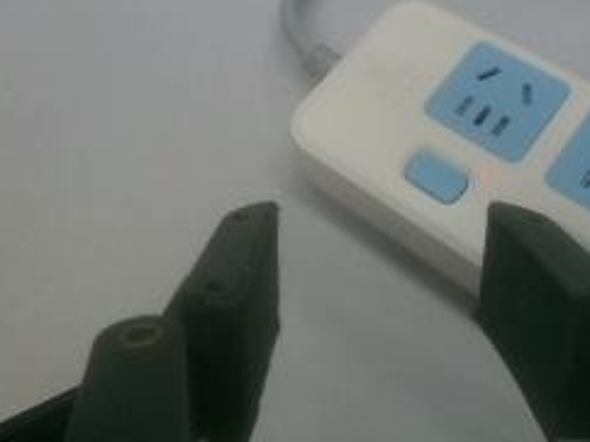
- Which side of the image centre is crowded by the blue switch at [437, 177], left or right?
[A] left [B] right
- [B]
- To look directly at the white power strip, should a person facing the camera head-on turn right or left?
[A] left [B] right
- [A]
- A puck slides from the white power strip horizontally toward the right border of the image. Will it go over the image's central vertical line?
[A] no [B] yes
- [A]
